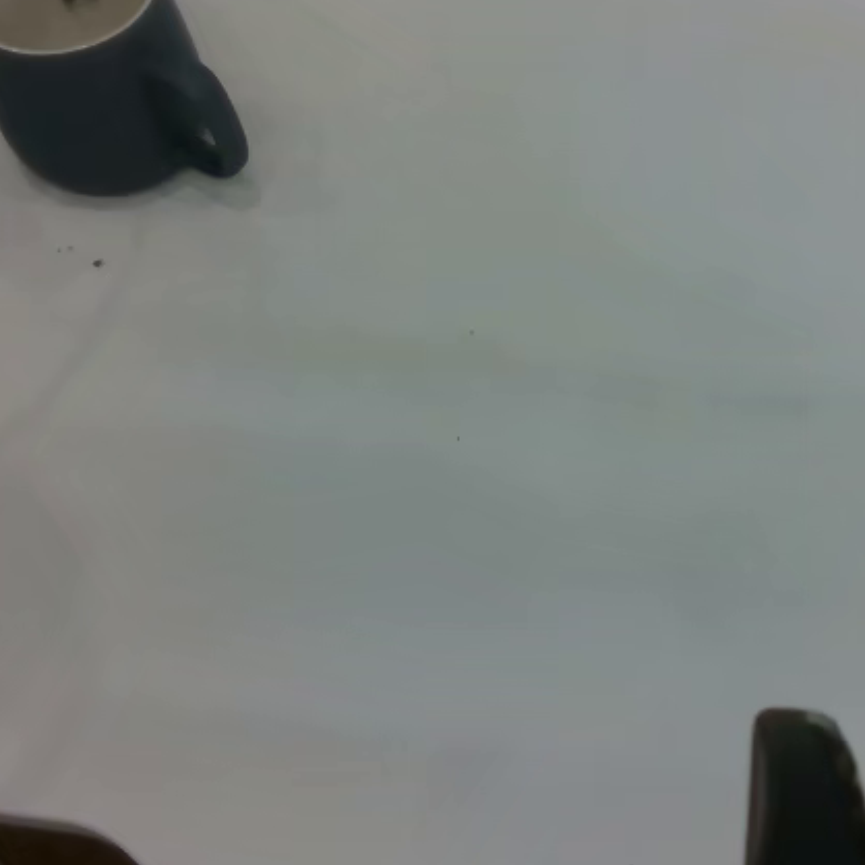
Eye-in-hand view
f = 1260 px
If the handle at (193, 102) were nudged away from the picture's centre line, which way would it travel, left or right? Left.
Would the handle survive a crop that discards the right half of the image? Yes.
